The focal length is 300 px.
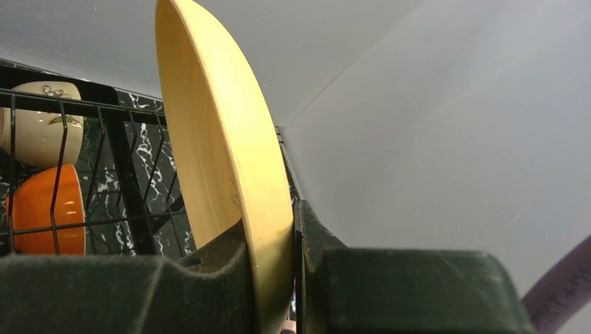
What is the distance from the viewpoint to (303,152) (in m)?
0.863

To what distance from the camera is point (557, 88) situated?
50.5cm

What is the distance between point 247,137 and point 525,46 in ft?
2.146

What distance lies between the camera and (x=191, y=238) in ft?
1.679

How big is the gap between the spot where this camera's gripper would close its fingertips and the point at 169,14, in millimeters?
121

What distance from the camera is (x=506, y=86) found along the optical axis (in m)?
0.552

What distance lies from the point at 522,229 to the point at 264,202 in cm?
59.2

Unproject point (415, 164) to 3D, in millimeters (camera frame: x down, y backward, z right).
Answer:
(-12, -650, 256)

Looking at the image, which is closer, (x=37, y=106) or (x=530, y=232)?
(x=37, y=106)

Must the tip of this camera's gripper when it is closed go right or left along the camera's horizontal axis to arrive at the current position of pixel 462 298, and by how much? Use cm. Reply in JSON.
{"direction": "right", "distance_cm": 2.5}

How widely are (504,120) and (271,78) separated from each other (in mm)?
489

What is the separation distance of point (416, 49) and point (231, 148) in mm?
700

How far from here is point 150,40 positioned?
526mm

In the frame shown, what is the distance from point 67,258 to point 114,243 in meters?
0.464

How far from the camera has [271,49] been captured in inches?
25.29

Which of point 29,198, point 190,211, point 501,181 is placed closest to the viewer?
point 190,211

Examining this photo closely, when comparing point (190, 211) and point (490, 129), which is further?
point (490, 129)

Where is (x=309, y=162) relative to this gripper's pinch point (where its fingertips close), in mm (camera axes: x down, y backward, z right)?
(-39, -695, 46)

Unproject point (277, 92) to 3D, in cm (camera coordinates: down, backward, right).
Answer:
(-19.7, -77.2, -4.7)

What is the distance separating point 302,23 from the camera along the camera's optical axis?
61.2cm

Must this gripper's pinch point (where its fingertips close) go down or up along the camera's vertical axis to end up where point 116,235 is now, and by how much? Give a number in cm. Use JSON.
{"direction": "down", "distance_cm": 7.7}

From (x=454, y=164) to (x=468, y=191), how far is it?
58mm

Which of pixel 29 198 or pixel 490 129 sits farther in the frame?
pixel 490 129

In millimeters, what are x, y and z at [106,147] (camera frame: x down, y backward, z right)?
(-36, -488, -308)

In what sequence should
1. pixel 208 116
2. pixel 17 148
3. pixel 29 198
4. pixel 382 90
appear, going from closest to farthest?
pixel 208 116 → pixel 29 198 → pixel 17 148 → pixel 382 90

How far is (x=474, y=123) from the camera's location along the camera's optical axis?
581mm

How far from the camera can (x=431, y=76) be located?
2.111 feet
